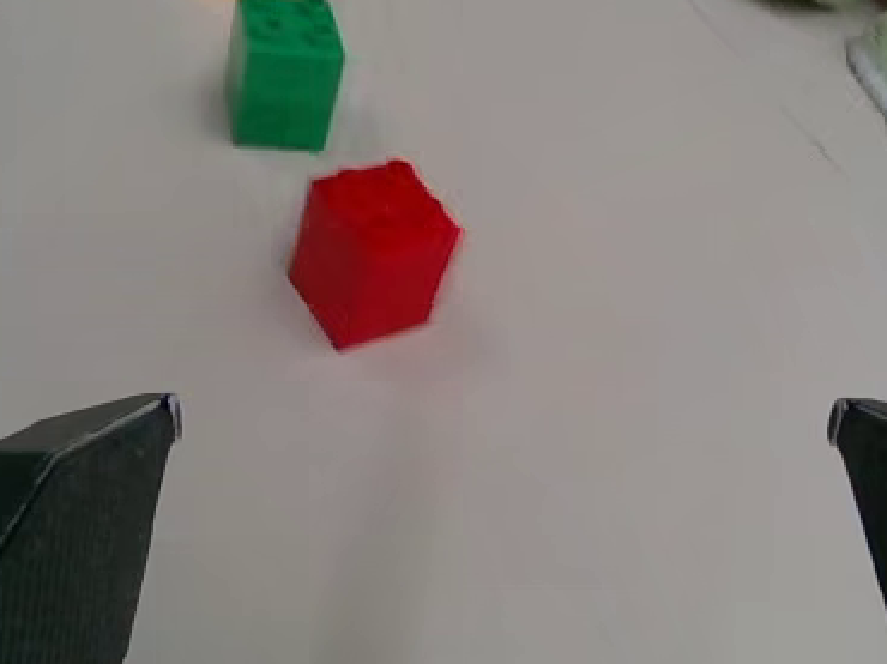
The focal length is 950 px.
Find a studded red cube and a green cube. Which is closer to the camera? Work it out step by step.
Studded red cube: pixel (375, 236), depth: about 24.0 cm
Green cube: pixel (284, 49), depth: about 28.2 cm
Depths: 24.0 < 28.2
Answer: studded red cube
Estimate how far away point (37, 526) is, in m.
0.068
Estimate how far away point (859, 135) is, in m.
0.433
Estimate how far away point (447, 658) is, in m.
0.211
